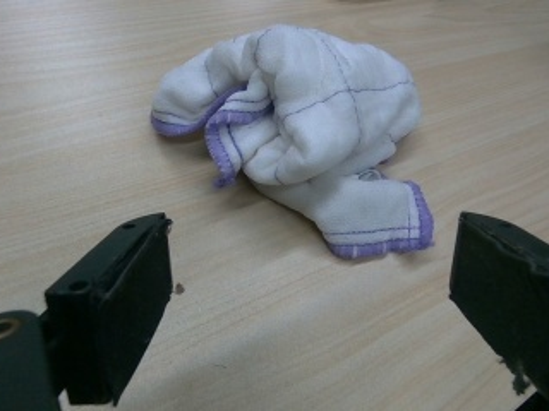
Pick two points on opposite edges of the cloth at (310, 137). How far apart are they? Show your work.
True size ≈ 9.0 cm
Opposite edges: (275, 199), (365, 45)
Size in the image = sqrt((365 - 275)^2 + (199 - 45)^2) = 178 px
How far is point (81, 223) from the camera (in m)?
0.154
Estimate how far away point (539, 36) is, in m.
0.362
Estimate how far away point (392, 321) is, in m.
0.151
